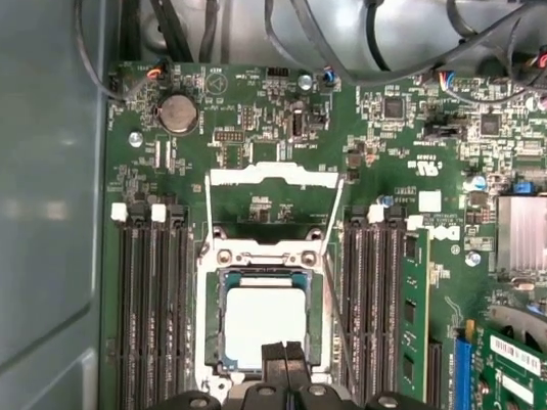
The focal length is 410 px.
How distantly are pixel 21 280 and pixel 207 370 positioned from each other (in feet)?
0.383

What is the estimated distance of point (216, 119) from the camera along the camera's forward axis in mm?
226

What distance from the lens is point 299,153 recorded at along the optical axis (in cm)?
23.0

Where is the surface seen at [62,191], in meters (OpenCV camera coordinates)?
(-0.094, -0.006, 0.176)

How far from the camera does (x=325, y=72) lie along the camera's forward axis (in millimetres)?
206

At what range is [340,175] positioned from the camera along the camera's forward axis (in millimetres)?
226

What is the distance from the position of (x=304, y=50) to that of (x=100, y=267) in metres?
0.172

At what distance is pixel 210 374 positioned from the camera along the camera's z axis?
225 mm

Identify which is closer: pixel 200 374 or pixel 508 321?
pixel 508 321

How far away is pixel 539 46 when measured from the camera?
25.3 centimetres

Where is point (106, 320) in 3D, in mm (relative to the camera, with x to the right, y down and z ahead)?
(-92, 64, 221)

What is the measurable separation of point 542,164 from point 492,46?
7.5 centimetres

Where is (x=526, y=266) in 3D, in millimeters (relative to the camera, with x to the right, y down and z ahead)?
(141, 34, 231)

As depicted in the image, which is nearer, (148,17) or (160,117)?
(160,117)

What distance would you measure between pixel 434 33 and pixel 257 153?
0.136 metres

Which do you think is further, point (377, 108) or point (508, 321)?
point (377, 108)

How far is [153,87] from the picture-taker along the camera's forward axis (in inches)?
8.79

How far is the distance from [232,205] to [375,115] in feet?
0.317

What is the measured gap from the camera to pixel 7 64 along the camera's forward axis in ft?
0.430

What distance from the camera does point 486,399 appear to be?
21.5cm

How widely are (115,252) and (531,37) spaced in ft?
0.918
